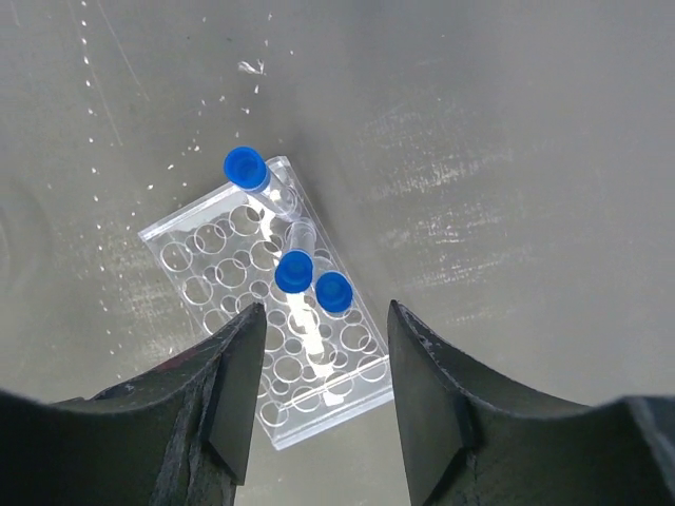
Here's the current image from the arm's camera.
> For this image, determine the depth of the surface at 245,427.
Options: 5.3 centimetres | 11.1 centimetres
11.1 centimetres
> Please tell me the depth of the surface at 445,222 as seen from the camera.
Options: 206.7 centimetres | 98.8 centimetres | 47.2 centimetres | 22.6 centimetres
22.6 centimetres
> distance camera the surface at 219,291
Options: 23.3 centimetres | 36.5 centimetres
23.3 centimetres
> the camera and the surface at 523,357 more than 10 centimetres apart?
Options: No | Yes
Yes
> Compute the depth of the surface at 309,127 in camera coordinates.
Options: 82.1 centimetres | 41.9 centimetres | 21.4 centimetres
21.4 centimetres
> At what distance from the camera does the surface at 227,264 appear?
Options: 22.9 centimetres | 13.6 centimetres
22.9 centimetres
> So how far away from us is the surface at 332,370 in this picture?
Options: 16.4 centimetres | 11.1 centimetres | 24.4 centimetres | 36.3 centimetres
24.4 centimetres
